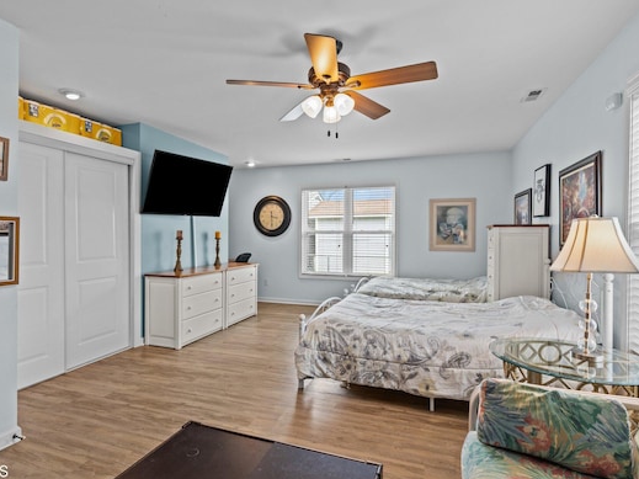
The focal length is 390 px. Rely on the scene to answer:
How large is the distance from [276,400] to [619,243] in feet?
7.71

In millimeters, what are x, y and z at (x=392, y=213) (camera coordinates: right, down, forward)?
(1171, -429, 6418)

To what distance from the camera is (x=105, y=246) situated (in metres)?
3.82

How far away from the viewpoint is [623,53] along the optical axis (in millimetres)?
2357

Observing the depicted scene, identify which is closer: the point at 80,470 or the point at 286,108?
the point at 80,470

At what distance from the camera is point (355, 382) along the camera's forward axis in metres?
2.96

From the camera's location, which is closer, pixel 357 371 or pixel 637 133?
pixel 637 133

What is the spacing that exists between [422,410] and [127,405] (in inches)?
85.0

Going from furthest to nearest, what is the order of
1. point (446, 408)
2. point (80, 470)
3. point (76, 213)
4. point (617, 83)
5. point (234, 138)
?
point (234, 138) → point (76, 213) → point (446, 408) → point (617, 83) → point (80, 470)

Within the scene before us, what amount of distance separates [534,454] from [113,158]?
4071mm

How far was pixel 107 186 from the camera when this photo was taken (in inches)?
151

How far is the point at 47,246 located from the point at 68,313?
663 millimetres

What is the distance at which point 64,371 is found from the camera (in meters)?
3.36

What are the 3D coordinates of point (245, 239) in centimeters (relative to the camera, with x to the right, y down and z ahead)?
(-142, 0, 725)

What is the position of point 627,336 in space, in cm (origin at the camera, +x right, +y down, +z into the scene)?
(171, 54, 231)

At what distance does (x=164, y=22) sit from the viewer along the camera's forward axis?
2.11m

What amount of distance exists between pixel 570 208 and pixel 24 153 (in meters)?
4.48

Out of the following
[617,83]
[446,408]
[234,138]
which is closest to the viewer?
[617,83]

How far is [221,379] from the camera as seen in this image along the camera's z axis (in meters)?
3.30

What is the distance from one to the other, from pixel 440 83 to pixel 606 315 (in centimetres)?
196

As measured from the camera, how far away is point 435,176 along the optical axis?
618 centimetres

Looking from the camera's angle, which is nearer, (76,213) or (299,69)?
(299,69)

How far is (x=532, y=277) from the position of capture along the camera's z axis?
3743mm
